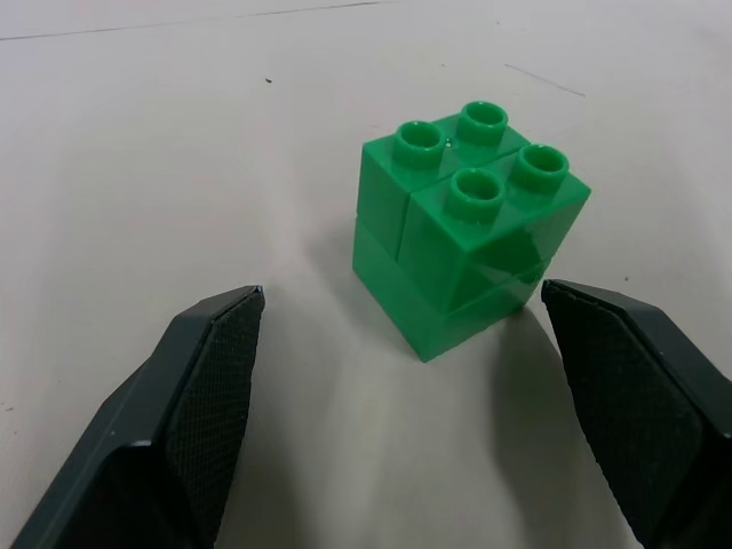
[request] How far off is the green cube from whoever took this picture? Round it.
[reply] 7 cm
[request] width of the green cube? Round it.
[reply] 5 cm
